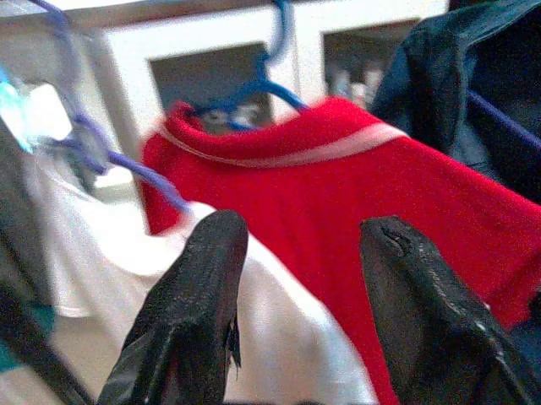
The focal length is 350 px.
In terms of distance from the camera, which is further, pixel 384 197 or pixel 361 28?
pixel 361 28

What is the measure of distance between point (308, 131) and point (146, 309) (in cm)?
14.8

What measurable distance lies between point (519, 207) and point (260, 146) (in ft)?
0.438

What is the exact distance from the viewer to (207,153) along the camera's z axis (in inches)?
8.89

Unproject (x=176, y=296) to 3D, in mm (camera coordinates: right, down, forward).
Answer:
(-18, 18, 64)

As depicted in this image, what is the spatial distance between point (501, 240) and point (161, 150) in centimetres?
21.0

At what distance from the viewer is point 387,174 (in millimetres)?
184

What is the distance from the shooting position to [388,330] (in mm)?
82

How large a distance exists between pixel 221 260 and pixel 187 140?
0.554 feet

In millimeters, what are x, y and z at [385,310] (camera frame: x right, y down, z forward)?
(27, 26, 84)

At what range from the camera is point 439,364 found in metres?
0.063

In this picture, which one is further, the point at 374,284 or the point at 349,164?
the point at 349,164

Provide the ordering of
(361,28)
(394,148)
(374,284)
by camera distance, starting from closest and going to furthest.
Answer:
1. (374,284)
2. (394,148)
3. (361,28)

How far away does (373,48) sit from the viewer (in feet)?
2.845

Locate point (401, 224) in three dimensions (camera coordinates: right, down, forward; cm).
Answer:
(3.2, 0.6, 8.8)

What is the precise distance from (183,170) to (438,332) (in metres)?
0.211

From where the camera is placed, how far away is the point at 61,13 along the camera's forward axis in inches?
7.04

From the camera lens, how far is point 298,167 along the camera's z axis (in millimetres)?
208

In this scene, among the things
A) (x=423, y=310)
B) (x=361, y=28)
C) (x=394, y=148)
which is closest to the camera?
(x=423, y=310)

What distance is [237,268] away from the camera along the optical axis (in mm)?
88

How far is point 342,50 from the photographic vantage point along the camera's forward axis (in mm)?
844

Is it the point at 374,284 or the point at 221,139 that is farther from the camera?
the point at 221,139

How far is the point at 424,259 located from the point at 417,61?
30.0 centimetres
